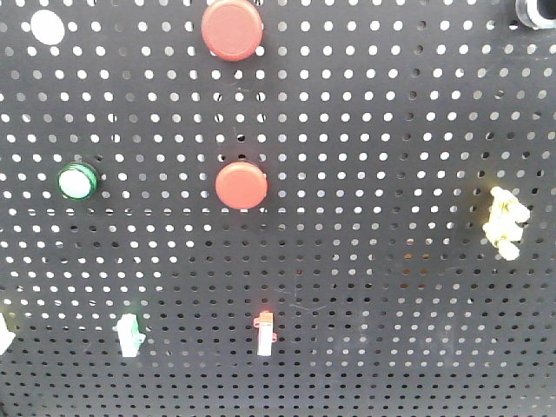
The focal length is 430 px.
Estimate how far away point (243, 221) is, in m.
0.360
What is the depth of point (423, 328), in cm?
41.2
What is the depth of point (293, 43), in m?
0.297
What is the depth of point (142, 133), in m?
0.323
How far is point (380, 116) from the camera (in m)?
0.320
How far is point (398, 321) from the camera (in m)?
0.409
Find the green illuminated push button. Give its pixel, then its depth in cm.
(76, 182), 32.9 cm
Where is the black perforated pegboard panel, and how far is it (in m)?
(208, 208), 0.353 m
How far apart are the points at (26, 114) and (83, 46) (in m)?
0.070
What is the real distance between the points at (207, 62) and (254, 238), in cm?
14.7
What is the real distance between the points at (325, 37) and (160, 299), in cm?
26.5
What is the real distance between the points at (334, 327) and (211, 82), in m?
0.253
